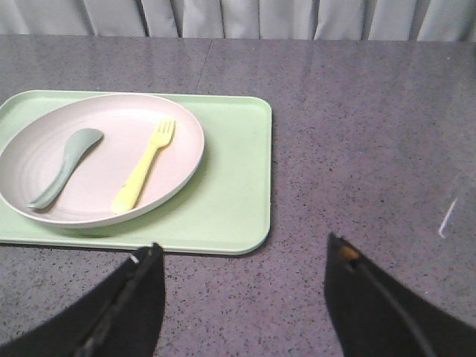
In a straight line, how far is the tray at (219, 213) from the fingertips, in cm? Approx. 26.2 cm
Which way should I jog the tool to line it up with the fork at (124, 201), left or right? Left
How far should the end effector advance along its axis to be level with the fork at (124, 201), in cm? Approx. 24.4 cm
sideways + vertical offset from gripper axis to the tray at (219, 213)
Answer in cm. Left: 2.2 cm, then down: 10.4 cm
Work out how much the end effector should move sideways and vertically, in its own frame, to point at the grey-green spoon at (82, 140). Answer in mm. Left: 189 mm, then down: 51 mm
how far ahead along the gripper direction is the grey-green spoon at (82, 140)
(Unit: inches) Approx. 12.8 in
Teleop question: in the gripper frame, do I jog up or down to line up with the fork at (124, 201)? Down
